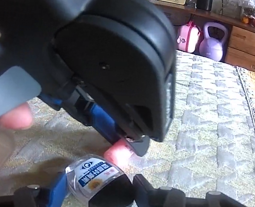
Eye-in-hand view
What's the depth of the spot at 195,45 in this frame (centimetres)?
146.5 cm.
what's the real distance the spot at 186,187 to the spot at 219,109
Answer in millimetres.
148 mm.
